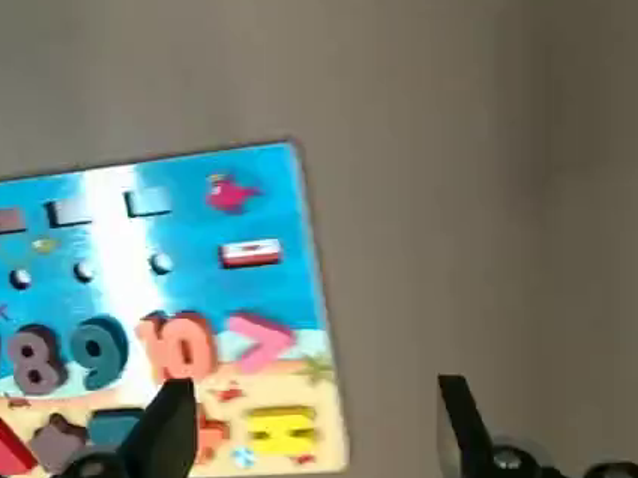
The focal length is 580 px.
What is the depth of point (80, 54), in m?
0.290
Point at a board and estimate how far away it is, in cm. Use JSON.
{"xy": [263, 179], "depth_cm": 28.6}
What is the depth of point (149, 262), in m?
0.303
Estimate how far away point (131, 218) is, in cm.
30.0
